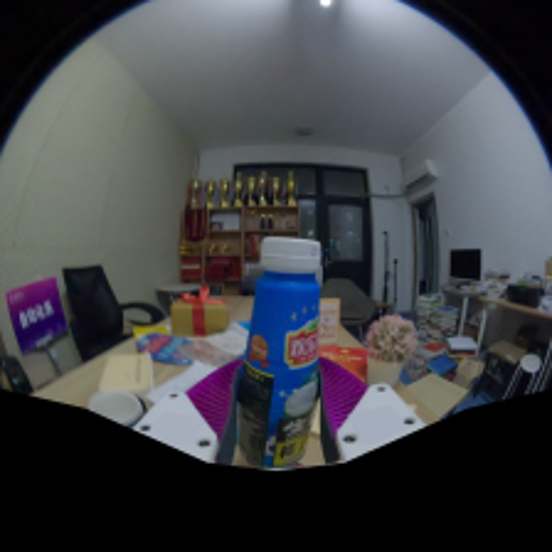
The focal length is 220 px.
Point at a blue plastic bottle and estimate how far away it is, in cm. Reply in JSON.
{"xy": [284, 346], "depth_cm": 9.9}
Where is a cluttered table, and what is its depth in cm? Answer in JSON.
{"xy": [136, 375], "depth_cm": 37.0}
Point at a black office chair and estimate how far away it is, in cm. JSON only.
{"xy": [104, 306], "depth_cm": 119.4}
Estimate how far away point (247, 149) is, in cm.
324.7
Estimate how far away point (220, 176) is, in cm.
328.3
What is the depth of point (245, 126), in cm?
264.4
